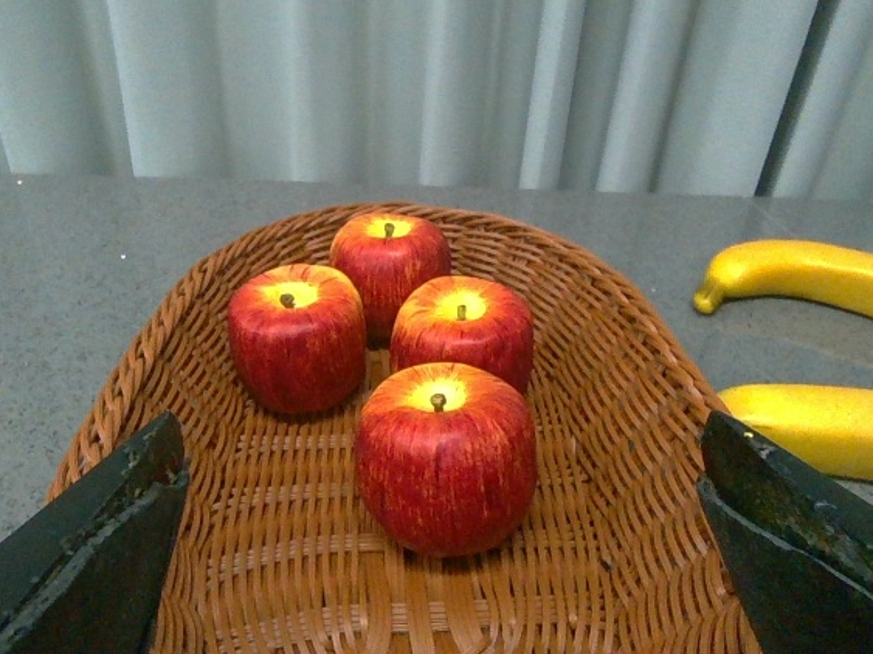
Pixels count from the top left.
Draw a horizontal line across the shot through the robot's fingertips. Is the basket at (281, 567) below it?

yes

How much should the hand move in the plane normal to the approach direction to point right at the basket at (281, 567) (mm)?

left: 45 millimetres; down: 143 millimetres

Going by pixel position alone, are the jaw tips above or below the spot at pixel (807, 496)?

above

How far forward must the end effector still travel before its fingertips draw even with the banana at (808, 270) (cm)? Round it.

30 centimetres

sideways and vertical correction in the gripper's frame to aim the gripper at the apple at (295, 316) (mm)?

left: 45 millimetres; down: 81 millimetres

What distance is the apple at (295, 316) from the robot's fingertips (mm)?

184 millimetres

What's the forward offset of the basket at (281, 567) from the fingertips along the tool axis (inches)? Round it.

3 inches

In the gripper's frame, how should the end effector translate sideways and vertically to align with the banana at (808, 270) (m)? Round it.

right: 0.30 metres; down: 0.13 metres

